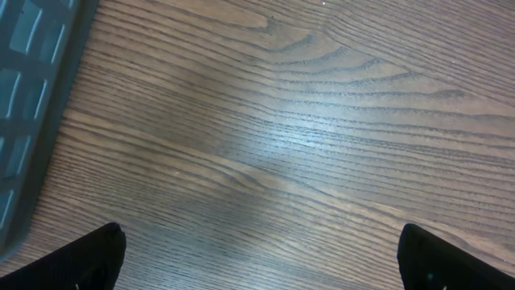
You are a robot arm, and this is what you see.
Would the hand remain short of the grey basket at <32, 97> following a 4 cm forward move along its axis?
yes

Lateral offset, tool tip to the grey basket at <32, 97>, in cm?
13.4 left

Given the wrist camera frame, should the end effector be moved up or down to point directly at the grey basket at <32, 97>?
up

